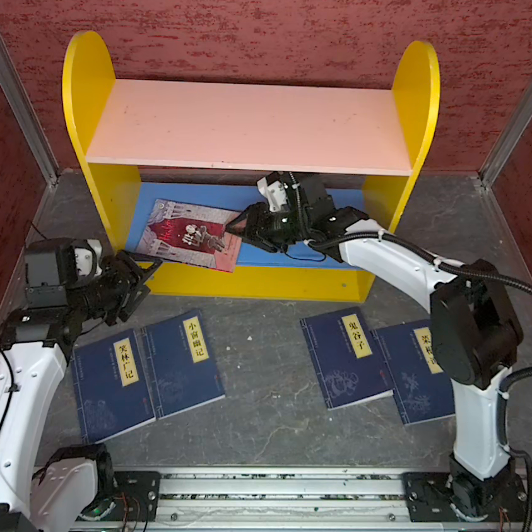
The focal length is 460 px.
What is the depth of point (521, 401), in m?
0.868
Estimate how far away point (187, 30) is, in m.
0.948
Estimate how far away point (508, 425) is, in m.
0.839
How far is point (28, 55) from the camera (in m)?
0.995
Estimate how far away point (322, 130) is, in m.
0.729
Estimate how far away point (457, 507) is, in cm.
73.3
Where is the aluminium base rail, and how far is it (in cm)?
(192, 495), 76.7 cm
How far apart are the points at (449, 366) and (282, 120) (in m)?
0.433
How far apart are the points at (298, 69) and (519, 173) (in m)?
0.629
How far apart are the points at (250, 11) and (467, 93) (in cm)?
55.0
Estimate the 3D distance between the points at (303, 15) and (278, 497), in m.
0.894
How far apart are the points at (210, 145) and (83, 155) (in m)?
0.190
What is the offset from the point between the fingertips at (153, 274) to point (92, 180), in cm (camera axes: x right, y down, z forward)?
-8.0, -15.7, -7.4
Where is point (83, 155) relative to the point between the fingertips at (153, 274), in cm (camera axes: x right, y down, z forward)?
-7.9, -19.1, -11.3
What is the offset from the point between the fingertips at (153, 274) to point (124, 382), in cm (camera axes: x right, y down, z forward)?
-6.9, 21.5, 7.2
